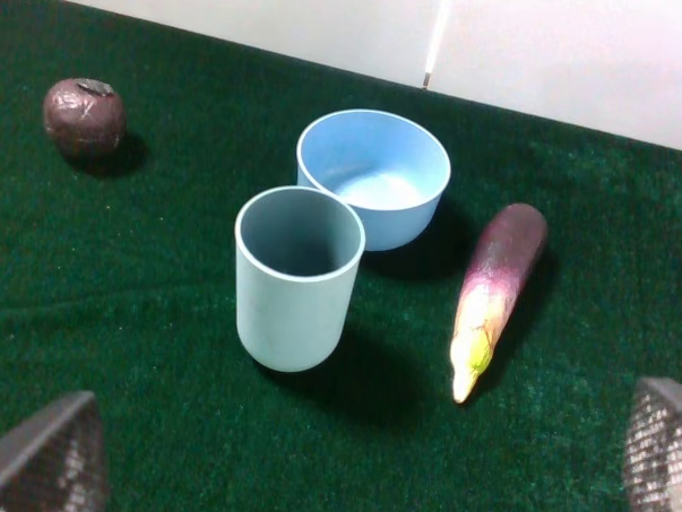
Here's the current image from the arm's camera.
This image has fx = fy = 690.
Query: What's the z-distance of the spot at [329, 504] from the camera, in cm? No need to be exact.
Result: 38 cm.
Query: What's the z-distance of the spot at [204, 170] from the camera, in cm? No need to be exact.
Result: 56 cm.
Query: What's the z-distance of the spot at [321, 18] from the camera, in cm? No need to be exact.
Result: 67 cm.
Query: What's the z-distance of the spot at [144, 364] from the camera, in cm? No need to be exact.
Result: 43 cm.
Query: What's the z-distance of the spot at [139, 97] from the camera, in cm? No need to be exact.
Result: 62 cm.
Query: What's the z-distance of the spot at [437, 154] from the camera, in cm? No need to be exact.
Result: 52 cm.
